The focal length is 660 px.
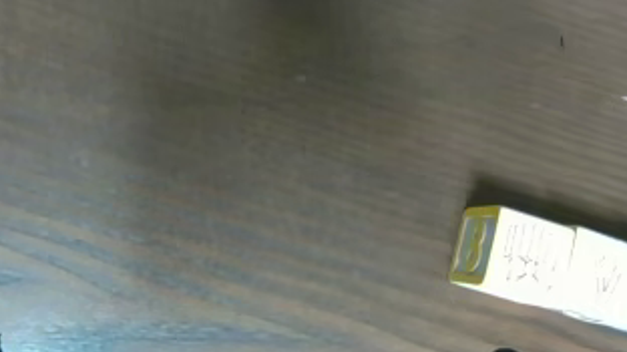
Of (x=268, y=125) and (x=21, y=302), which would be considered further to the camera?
(x=268, y=125)

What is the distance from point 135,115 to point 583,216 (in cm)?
18.8

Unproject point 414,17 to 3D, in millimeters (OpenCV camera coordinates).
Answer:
(41, -66, 274)

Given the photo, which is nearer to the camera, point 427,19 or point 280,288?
point 280,288

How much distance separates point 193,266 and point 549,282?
129 millimetres

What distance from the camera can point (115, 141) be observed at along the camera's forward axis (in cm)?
24.0

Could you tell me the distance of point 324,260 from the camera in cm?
25.6

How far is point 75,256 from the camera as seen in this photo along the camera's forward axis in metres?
0.233

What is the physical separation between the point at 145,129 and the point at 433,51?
12.2 centimetres

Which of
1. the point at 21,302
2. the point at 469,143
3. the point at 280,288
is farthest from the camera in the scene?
the point at 469,143

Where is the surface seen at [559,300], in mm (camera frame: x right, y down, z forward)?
(87, 44, 246)

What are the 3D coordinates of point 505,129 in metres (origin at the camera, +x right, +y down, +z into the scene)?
(0.079, -0.019, 0.280)

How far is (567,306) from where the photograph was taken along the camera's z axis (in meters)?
0.246

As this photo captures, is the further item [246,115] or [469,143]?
[469,143]

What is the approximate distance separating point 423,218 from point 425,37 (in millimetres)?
75

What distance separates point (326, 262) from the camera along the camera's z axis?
256mm

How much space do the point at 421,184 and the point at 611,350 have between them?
10.5 cm

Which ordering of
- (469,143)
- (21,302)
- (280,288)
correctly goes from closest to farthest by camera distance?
1. (21,302)
2. (280,288)
3. (469,143)

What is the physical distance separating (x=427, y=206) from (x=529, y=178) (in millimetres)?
47

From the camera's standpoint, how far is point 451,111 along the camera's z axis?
0.275 m

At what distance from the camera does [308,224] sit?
10.05 inches

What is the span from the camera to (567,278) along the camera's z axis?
24.7cm

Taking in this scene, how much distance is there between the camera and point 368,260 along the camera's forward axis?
26.0cm
